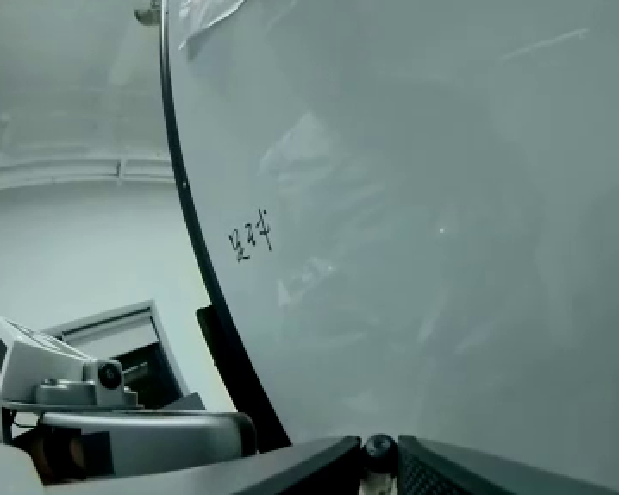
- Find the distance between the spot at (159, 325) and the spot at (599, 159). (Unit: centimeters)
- It comes to 242.7 cm.
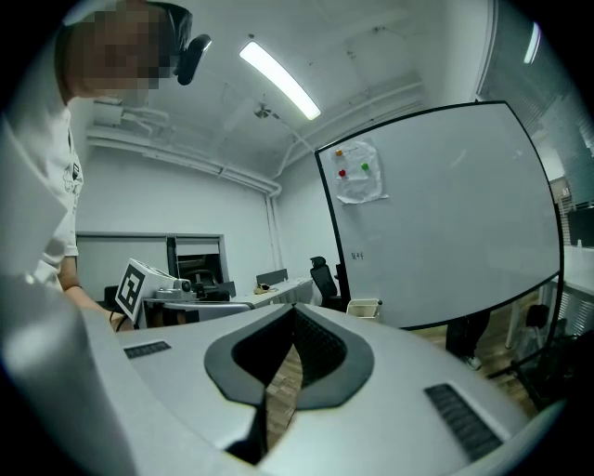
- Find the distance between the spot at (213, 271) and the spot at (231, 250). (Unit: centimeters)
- It comes to 47.9 cm.
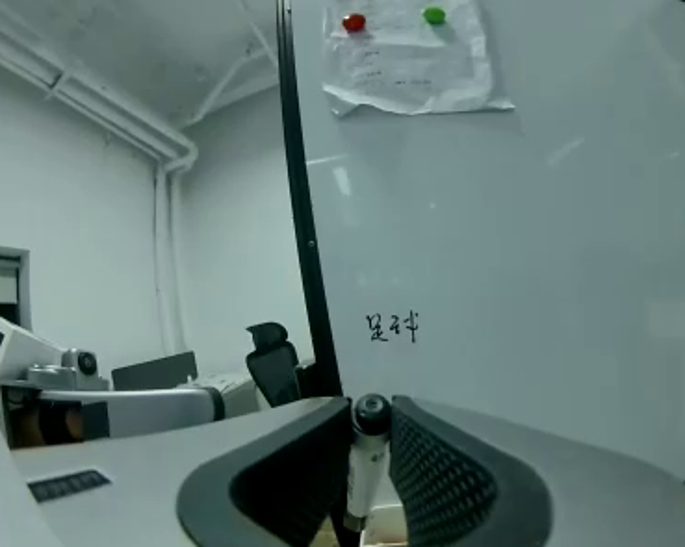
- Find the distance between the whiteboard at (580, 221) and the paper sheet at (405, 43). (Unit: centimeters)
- It comes to 28.8 cm.
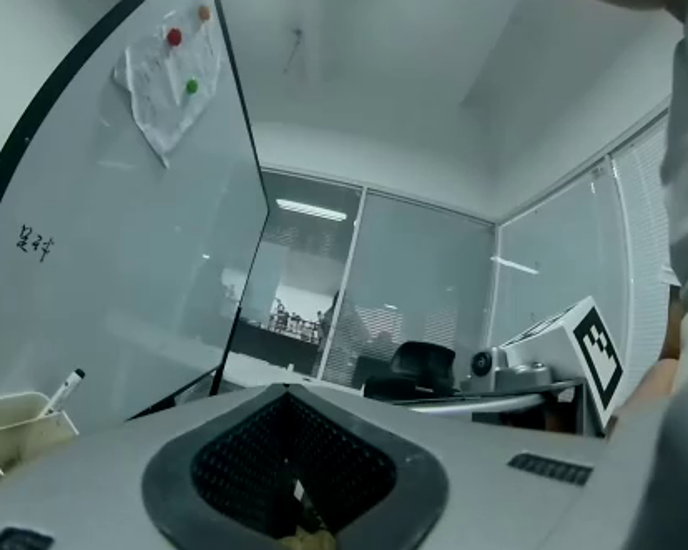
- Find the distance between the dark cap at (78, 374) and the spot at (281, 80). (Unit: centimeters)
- It comes to 303.9 cm.
